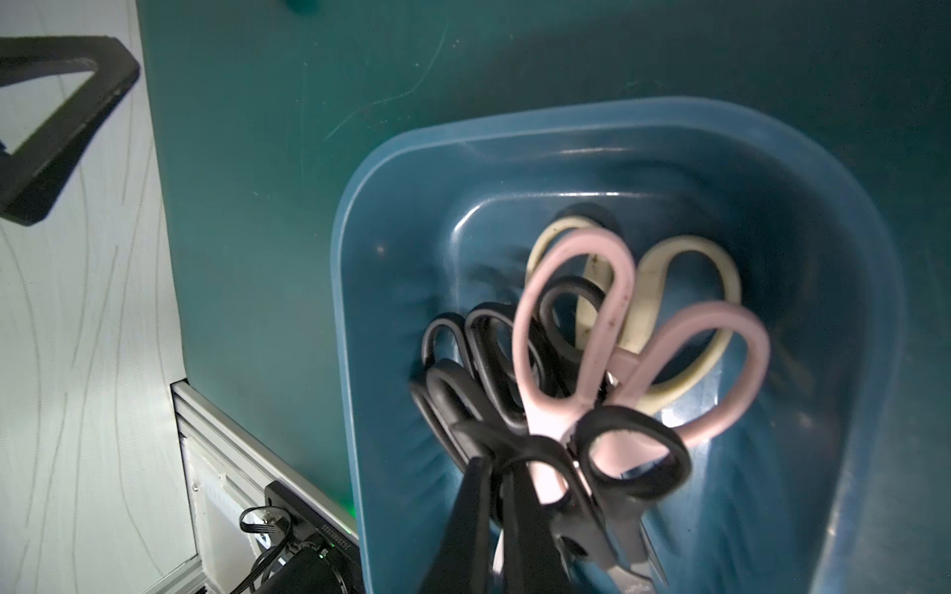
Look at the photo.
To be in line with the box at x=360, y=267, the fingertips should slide 50 mm left.
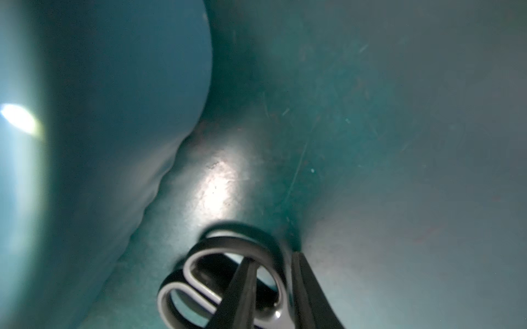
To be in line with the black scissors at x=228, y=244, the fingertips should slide 18 mm left.
